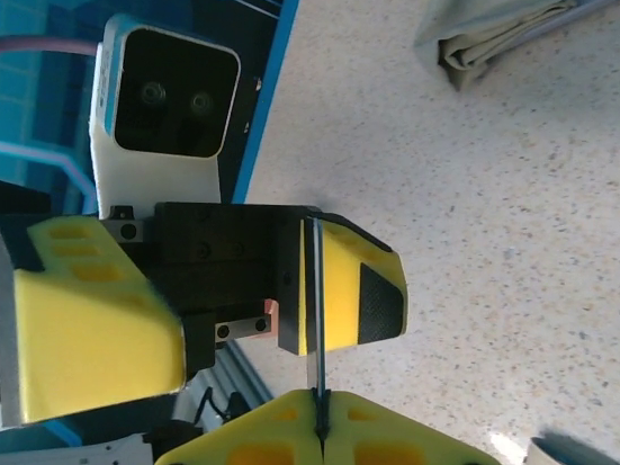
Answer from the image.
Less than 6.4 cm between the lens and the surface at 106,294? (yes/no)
no
